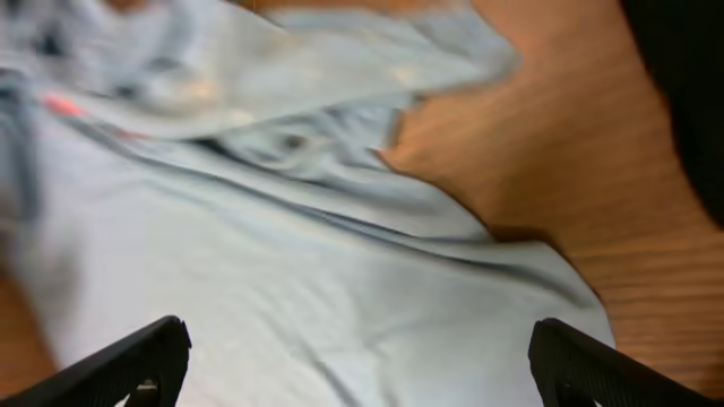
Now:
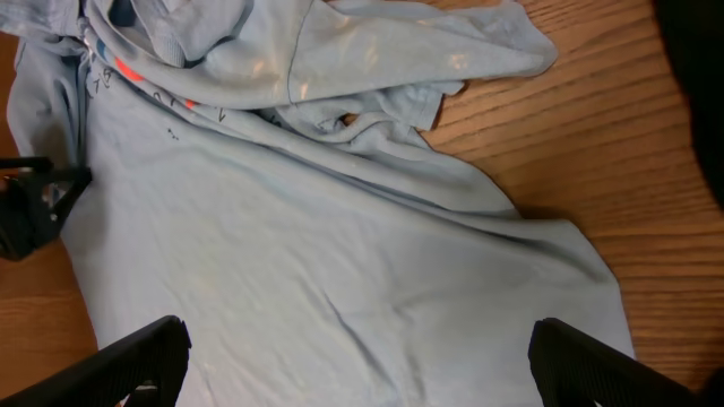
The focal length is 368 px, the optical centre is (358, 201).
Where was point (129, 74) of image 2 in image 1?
[70, 107]
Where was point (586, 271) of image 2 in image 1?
[568, 296]
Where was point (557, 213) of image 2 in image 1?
[531, 233]
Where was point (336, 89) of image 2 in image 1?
[282, 111]
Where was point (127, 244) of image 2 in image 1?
[88, 286]
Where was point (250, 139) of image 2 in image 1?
[199, 170]
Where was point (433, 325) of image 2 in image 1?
[410, 359]
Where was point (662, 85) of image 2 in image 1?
[635, 85]
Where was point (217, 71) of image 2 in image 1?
[159, 100]
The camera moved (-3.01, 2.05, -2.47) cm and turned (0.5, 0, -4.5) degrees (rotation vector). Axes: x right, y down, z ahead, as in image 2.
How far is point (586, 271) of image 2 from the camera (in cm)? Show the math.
Same point in image 1: (568, 296)
Lens distortion: small
Without the rotation = (568, 296) rotated by (-0.5, 0, 4.5) degrees = (560, 316)
Parallax in y = 316 − 271 = 45 px
Pixels from centre = 316 − 201 = 115 px
Depth = (focal length × move down − pixels from centre × move ahead) ÷ parallax = (368 × 2.05 − 115 × (-2.47)) ÷ 45 = (754.4 − (-284.05)) ÷ 45 = 1038.45 ÷ 45 = 23.1 cm
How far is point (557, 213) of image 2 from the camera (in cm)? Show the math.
Same point in image 1: (531, 233)
Lens distortion: small
Without the rotation = (531, 233) rotated by (-0.5, 0, 4.5) degrees = (528, 250)
Parallax in y = 250 − 213 = 37 px
Pixels from centre = 250 − 201 = 49 px
Depth = (focal length × move down − pixels from centre × move ahead) ÷ parallax = (368 × 2.05 − 49 × (-2.47)) ÷ 37 = (754.4 − (-121.03)) ÷ 37 = 875.43 ÷ 37 = 23.7 cm
